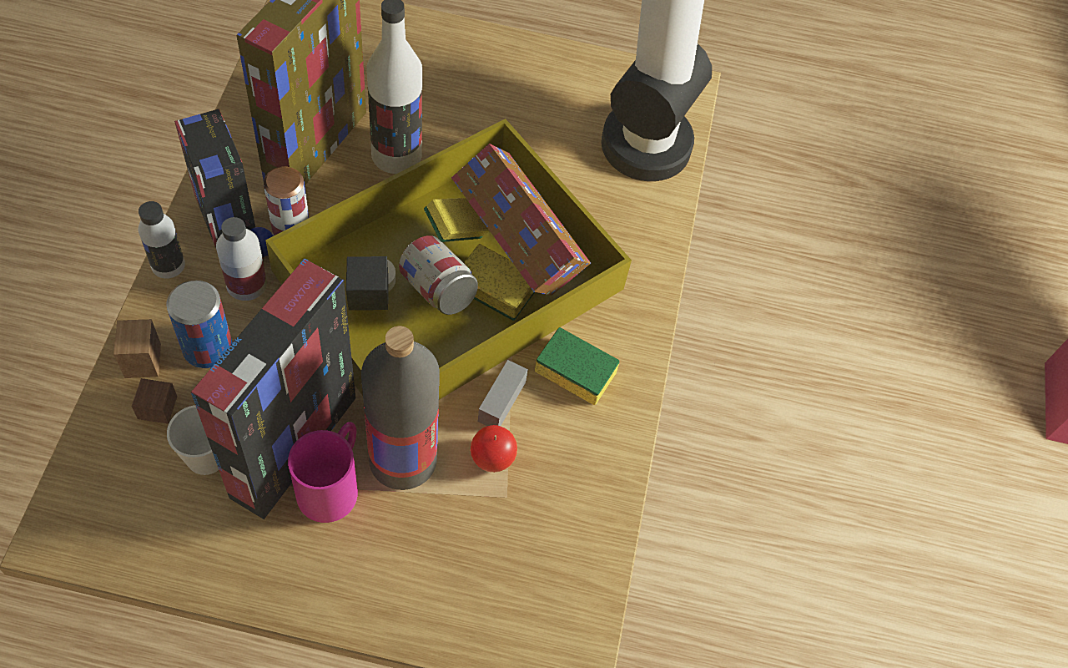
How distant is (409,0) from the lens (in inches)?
127.17

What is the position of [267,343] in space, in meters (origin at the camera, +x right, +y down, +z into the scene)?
(-0.287, 0.010, 1.262)

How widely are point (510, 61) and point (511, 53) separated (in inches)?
0.73

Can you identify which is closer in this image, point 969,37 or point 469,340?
point 469,340

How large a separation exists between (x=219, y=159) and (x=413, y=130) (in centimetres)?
29.0

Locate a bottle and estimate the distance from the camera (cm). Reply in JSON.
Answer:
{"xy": [395, 95], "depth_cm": 160.8}

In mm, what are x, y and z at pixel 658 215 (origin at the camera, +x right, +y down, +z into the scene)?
(187, -177, 1758)

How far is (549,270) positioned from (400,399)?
348 mm

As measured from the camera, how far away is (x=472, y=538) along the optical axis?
1476 mm

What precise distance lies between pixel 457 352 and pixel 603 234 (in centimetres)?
26.3

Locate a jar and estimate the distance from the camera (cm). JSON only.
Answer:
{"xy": [438, 275], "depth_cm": 155.5}

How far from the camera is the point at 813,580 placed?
2.474 m

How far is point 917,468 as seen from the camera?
8.627ft

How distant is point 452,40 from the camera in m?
1.903

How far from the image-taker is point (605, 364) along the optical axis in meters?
1.581

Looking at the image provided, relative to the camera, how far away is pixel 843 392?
8.902ft

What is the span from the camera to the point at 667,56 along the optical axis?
160.2 centimetres

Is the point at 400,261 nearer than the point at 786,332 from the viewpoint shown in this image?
Yes

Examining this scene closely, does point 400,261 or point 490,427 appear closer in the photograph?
point 490,427
